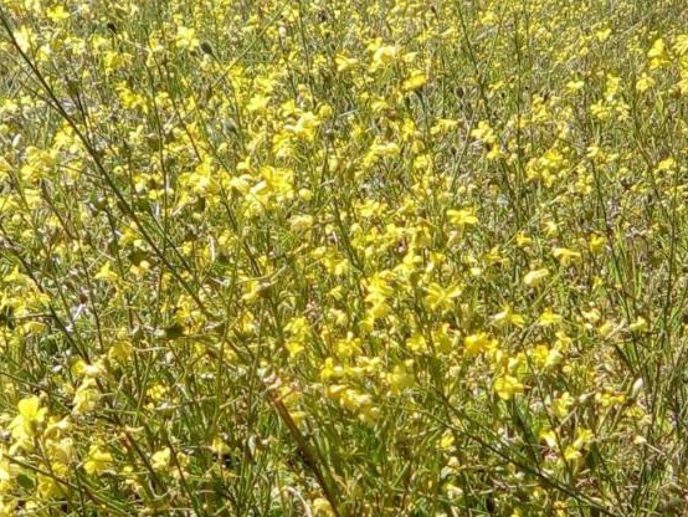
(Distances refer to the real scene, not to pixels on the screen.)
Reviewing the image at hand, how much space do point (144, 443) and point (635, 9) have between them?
13.1 ft

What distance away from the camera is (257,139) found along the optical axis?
207 cm

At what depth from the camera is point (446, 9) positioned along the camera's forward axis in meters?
4.13

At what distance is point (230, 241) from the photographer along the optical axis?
5.71 feet

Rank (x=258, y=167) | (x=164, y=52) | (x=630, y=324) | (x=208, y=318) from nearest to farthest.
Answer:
(x=208, y=318) → (x=630, y=324) → (x=258, y=167) → (x=164, y=52)

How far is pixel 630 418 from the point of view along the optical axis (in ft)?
5.30

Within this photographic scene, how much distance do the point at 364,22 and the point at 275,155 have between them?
70.8 inches

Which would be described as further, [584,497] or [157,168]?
[157,168]

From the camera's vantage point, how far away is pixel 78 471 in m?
1.51

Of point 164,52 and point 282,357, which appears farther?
point 164,52

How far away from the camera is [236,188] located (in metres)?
1.67

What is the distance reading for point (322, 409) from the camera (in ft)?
5.21

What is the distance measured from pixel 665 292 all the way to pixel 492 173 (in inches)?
28.7

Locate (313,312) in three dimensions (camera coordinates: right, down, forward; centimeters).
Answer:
(-6, 11, 218)

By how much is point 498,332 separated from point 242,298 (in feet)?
2.03

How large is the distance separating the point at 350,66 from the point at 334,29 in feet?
3.00

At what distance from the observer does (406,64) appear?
303 centimetres

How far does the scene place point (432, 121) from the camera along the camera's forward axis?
10.7ft

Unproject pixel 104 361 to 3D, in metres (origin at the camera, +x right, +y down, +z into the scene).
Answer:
(-0.34, 0.15, 1.48)

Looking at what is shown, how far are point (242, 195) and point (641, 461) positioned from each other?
2.63 feet

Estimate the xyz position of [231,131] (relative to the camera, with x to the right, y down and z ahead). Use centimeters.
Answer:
(-28, -32, 267)

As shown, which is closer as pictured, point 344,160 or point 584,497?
point 584,497

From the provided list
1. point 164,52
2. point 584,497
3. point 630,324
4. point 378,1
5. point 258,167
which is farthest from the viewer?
point 378,1
